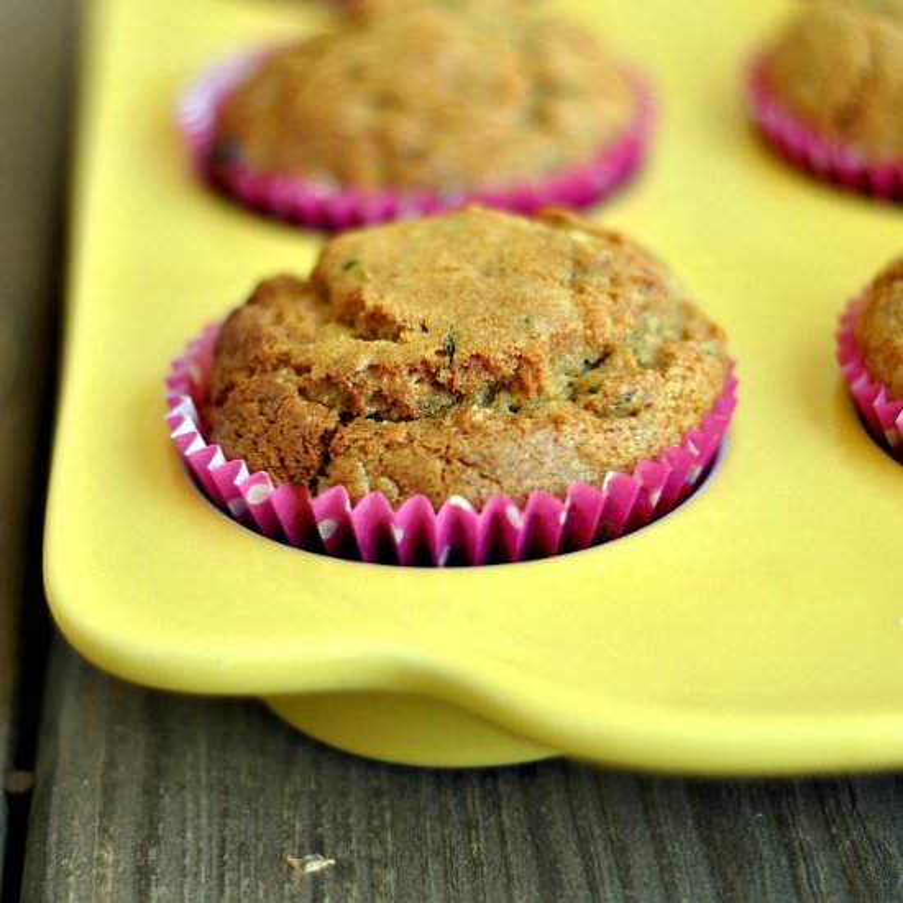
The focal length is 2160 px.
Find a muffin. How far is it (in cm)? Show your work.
Location: (473, 371)
Edge pixels: (212, 366), (729, 376)
Apparent size = √((729 − 212)² + (376 − 366)²) = 517 px
Real size ≈ 6.4 cm
Distance = focal length × real size / apparent size = 2160 × 6.4 / 517 = 26.7 cm
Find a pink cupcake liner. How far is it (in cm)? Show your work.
Location: (417, 516)
Edge pixels: (186, 467), (673, 506)
Apparent size = √((673 − 186)² + (506 − 467)²) = 489 px
Real size ≈ 5.9 cm
Distance = focal length × real size / apparent size = 2160 × 5.9 / 489 = 26.1 cm
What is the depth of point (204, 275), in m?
0.328
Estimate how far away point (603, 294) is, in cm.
27.5
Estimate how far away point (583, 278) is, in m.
0.278
